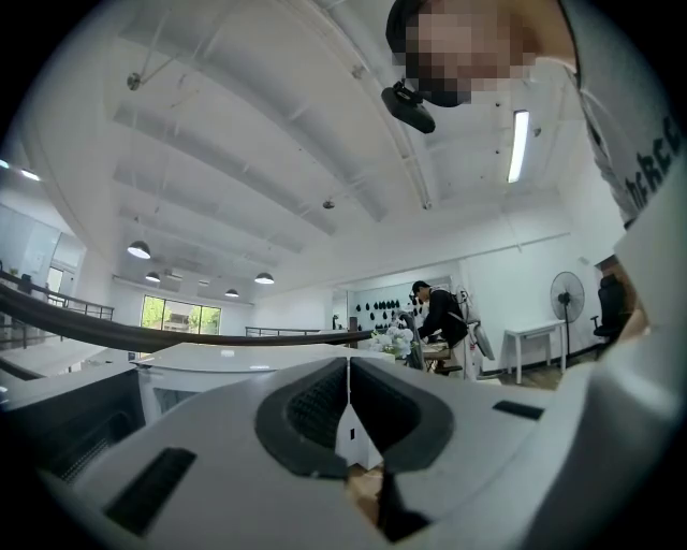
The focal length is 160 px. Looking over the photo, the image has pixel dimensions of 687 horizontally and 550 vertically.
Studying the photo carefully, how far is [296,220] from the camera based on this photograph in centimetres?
382.0

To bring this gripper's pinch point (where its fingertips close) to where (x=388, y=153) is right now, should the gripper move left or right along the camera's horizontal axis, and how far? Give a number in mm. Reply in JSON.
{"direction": "right", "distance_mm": 668}

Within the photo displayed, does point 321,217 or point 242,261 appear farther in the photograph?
point 242,261

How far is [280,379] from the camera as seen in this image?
7.0 cm

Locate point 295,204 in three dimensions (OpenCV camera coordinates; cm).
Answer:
(-112.4, -159.5, 337.8)

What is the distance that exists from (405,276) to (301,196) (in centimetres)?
337.7

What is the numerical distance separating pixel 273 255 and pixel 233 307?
8.650ft

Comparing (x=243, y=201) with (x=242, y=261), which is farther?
(x=242, y=261)

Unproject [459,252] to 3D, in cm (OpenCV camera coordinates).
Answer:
(211.5, -41.5, 261.4)

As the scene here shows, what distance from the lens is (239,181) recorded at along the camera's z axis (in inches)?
95.00

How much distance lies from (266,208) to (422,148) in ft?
10.753

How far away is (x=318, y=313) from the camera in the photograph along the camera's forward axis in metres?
4.495

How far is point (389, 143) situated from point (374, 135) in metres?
0.262

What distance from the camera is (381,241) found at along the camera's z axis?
357.6 cm

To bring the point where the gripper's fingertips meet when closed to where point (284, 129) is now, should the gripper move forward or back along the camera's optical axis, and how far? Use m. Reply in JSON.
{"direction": "forward", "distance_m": 1.559}

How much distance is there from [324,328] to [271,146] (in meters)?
4.219

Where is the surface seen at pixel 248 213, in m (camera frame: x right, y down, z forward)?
(-2.315, -1.483, 3.371)

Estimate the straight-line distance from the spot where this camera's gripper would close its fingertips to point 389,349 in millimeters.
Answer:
404

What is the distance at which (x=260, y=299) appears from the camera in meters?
5.734

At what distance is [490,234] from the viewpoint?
2341mm

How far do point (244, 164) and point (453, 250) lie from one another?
415.6 cm

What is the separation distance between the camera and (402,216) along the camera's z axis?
3411 mm

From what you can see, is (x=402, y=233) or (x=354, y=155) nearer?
(x=354, y=155)

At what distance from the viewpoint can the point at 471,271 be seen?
2.538m

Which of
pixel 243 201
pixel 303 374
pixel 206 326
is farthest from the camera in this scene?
pixel 206 326

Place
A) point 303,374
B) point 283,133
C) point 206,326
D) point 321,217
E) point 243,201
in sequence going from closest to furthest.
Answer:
point 303,374
point 283,133
point 243,201
point 321,217
point 206,326

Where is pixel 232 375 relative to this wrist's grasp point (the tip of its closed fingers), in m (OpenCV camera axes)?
(-0.161, 0.082, 0.061)
